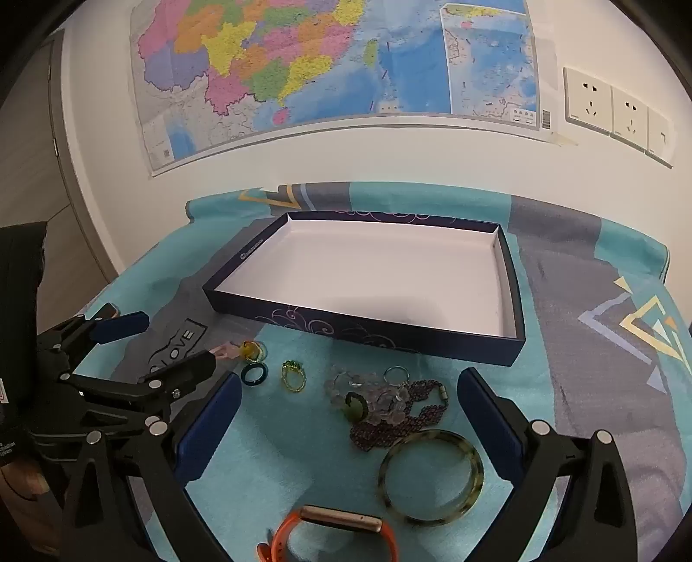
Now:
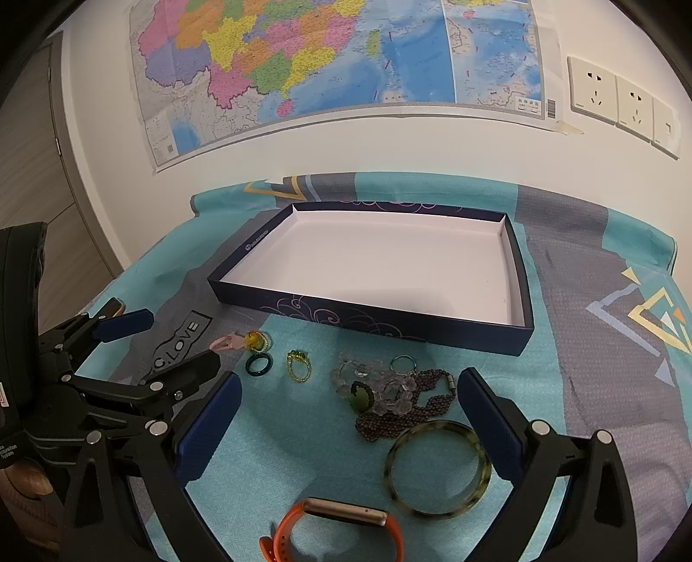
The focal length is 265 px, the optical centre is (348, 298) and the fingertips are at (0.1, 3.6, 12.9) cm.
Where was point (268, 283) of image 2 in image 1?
[263, 293]
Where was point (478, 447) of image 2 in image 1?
[470, 456]
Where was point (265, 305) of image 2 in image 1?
[260, 315]
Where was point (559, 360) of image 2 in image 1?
[551, 371]
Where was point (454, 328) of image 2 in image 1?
[447, 339]
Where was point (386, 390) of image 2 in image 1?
[379, 401]
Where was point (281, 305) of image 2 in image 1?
[276, 316]
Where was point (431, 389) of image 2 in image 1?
[424, 400]
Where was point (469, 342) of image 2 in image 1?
[462, 353]
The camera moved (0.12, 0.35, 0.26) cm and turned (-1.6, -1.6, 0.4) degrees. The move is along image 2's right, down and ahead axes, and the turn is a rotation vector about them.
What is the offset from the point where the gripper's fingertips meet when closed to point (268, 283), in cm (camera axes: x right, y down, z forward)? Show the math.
Match in image 1: (263, 293)
Lens distortion: small
Corrected for the turn = (263, 293) rotated by (1.6, 1.6, -0.4) degrees = (271, 286)
Shift in x = 271 - 268 = 3 px, too small to triangulate
Estimated depth ≈ 27.6 cm
Right of the camera ≈ -8.5 cm
Down from the camera ≈ -1.6 cm
Offset = (right, down, depth) - fingertips = (-8.5, -1.6, 27.6) - (0.1, 3.6, 12.9) = (-8.6, -5.2, 14.7) cm
Would closing now pinch that exact spot? no
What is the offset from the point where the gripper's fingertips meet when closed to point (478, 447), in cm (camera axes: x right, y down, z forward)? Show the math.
Match in image 1: (470, 456)
Lens distortion: too large to triangulate
Estimated depth ≈ 12.6 cm
Right of the camera ≈ 7.8 cm
Down from the camera ≈ 8.8 cm
Offset = (right, down, depth) - fingertips = (7.8, 8.8, 12.6) - (0.1, 3.6, 12.9) = (7.7, 5.2, -0.3) cm
Would closing now pinch that exact spot? no
